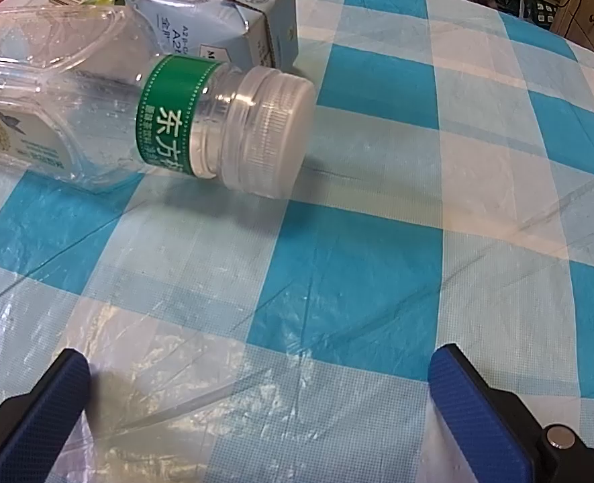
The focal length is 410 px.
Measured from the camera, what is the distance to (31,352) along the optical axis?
0.106m

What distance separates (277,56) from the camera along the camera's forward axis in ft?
0.506

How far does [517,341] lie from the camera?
0.118m

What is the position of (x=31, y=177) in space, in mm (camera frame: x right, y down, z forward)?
(-110, -27, 144)

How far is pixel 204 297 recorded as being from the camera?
0.122 metres

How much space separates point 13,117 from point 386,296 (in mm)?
138

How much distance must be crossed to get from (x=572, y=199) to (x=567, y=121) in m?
0.061

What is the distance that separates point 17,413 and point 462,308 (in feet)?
0.417

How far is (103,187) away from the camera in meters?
0.143

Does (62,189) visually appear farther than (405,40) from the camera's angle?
No

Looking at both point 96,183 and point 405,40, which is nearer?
point 96,183

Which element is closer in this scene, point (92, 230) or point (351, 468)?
point (351, 468)

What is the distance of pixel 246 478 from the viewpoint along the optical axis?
0.308ft

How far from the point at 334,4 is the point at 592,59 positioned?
19.8 cm

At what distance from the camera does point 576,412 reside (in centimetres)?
10.4

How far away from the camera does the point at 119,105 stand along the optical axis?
110 millimetres

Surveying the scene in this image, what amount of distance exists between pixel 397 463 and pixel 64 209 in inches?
5.53

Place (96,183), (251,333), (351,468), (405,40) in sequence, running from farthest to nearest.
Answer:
(405,40), (96,183), (251,333), (351,468)

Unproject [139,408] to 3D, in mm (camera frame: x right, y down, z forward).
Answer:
(-43, 46, 102)

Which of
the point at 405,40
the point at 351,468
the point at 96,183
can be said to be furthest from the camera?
the point at 405,40

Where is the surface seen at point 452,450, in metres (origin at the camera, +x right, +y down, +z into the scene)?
(0.045, 0.058, 0.100)

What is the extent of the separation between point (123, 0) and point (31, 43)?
0.057 meters

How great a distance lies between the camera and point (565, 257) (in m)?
0.137
